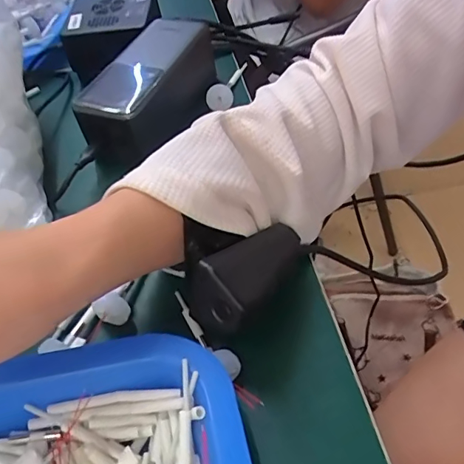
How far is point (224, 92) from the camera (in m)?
0.389
